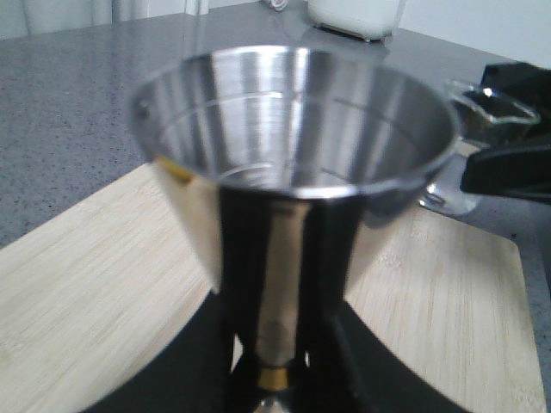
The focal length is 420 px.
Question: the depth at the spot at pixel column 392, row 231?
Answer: 2.5 inches

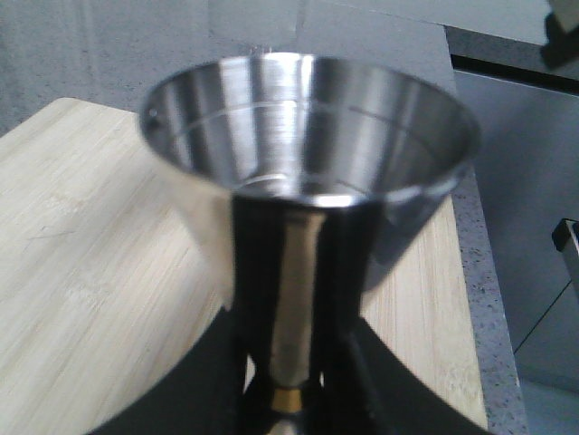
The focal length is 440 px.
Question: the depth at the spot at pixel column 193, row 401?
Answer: 2.7 inches

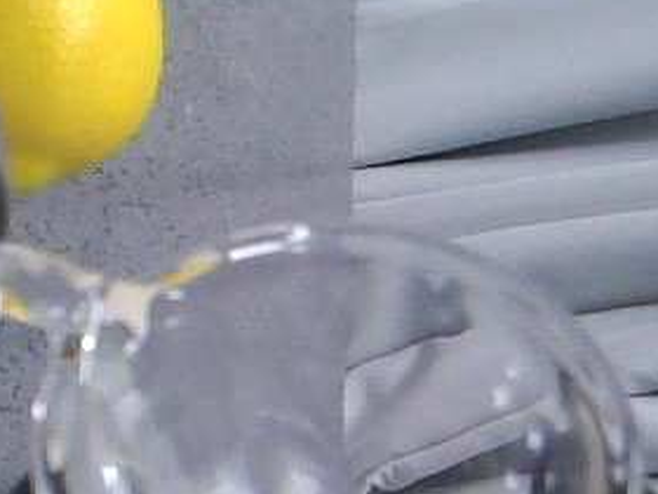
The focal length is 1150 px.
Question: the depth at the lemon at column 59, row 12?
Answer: 10.7 inches

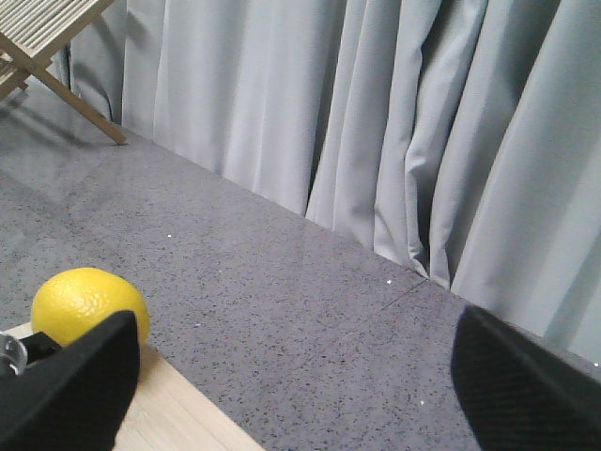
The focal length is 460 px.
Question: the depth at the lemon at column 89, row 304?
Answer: 11.6 inches

